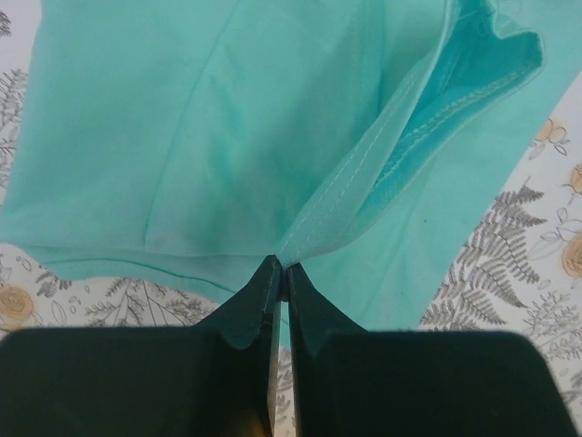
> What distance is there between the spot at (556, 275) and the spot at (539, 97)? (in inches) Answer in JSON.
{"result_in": 4.9}
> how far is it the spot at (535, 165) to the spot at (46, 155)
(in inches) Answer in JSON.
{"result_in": 11.3}
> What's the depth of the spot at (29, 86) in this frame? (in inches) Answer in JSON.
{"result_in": 7.6}
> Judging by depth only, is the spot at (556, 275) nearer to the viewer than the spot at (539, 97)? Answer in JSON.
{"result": false}
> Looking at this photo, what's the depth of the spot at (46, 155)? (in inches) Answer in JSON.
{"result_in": 8.0}
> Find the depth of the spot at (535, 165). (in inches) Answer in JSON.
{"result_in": 8.7}
